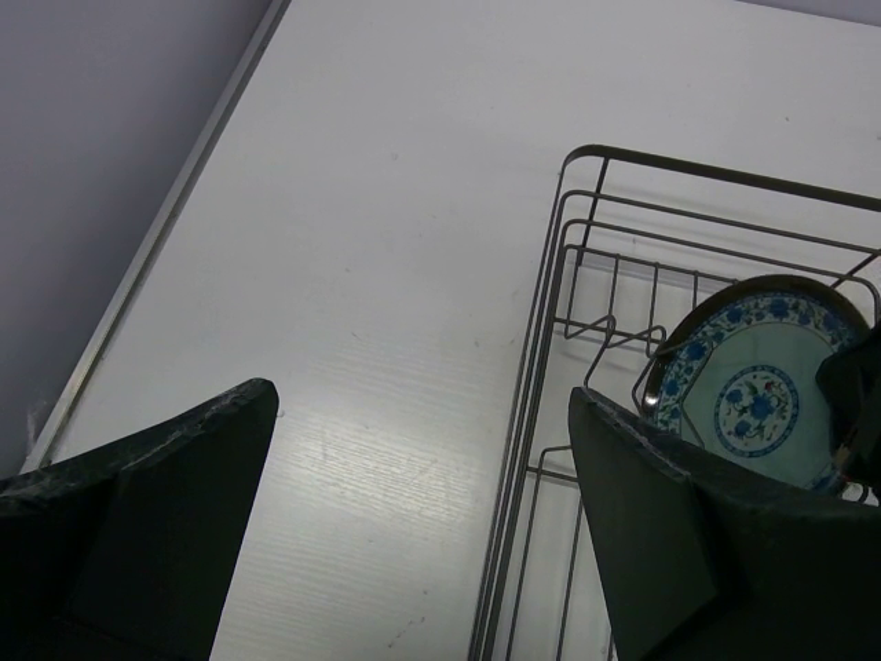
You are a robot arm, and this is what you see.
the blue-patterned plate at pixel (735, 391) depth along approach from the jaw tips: 0.081m
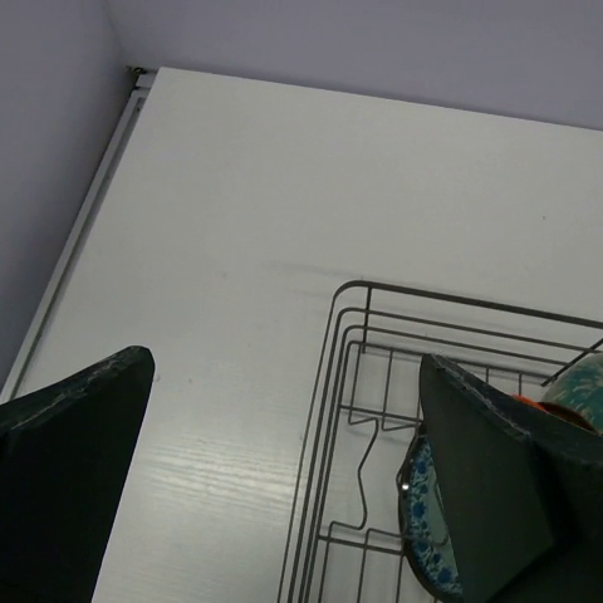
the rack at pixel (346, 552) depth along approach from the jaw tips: 0.020m
